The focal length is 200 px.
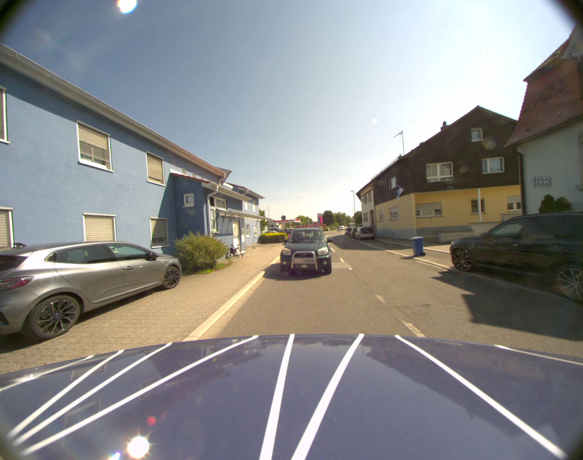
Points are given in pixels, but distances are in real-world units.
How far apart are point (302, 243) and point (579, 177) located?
9.77m

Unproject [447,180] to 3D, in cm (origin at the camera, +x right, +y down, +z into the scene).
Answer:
(1332, -449, 1761)

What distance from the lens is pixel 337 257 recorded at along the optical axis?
11.9 m

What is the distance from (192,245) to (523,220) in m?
13.7

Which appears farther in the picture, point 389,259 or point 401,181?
point 401,181

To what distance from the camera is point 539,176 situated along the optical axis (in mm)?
8030

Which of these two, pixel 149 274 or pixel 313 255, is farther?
pixel 313 255

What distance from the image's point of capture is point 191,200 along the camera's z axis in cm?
991

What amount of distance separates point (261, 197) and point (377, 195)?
14.6 meters

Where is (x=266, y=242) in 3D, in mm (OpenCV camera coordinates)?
(-3045, 1144, 24170)

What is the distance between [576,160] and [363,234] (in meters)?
15.9

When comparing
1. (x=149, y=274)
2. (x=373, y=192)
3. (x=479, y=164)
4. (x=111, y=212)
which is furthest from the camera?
(x=373, y=192)

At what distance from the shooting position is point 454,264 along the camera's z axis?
667cm

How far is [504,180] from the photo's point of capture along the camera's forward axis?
16.7 m

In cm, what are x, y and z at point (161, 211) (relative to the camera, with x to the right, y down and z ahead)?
(-584, -95, 914)

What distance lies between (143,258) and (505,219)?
19.8 m

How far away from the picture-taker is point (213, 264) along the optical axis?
809cm

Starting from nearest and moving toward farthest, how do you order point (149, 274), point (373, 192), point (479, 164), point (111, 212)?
1. point (149, 274)
2. point (111, 212)
3. point (479, 164)
4. point (373, 192)

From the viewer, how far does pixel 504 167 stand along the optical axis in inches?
665

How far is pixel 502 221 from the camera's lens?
1371cm

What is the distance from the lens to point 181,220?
32.2ft

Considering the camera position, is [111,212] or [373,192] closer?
[111,212]

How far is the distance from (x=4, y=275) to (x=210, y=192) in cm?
802
